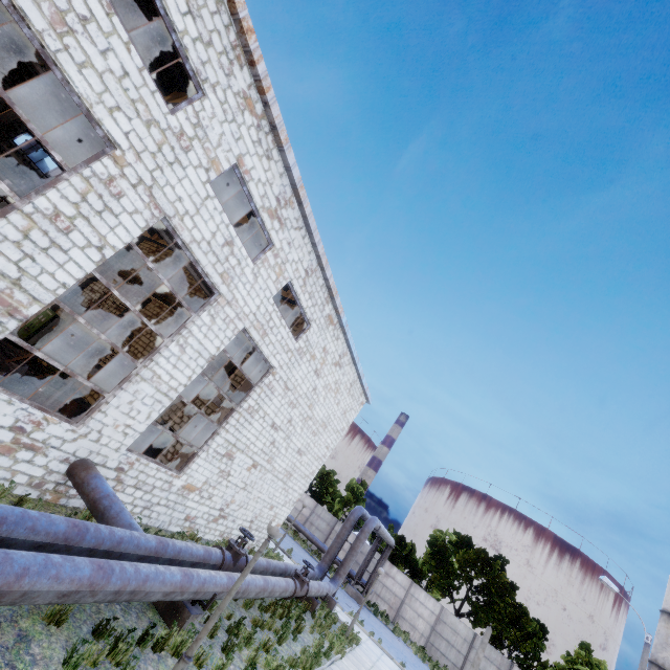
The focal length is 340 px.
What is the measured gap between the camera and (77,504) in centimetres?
928

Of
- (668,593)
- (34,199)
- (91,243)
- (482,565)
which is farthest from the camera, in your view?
(668,593)

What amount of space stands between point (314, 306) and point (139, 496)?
927 centimetres

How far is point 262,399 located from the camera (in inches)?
555

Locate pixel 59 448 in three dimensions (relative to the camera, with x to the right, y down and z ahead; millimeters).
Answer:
(-6871, 2829, 8344)

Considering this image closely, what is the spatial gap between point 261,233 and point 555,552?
99.5 m

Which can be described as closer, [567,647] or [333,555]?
[333,555]

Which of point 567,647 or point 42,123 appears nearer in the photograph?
point 42,123

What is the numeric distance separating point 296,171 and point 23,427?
9.90m

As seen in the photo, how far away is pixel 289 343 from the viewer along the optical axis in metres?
14.2

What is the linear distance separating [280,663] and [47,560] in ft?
24.5

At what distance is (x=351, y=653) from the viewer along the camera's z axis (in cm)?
1493

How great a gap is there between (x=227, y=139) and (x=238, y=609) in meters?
14.2

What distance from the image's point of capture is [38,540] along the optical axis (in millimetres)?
5266

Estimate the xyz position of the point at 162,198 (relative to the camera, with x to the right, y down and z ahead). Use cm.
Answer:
(-417, -331, 811)

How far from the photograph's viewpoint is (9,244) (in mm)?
6289

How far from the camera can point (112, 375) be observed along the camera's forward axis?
52.3 ft

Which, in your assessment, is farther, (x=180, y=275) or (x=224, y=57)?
(x=180, y=275)

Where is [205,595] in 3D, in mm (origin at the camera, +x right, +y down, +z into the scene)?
(-3005, 6046, 7785)

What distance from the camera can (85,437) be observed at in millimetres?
8758

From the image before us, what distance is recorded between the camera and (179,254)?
9961 millimetres

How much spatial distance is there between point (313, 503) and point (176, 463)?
27.7 m

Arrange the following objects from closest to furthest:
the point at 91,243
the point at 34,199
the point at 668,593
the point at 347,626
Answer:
the point at 34,199 → the point at 91,243 → the point at 347,626 → the point at 668,593
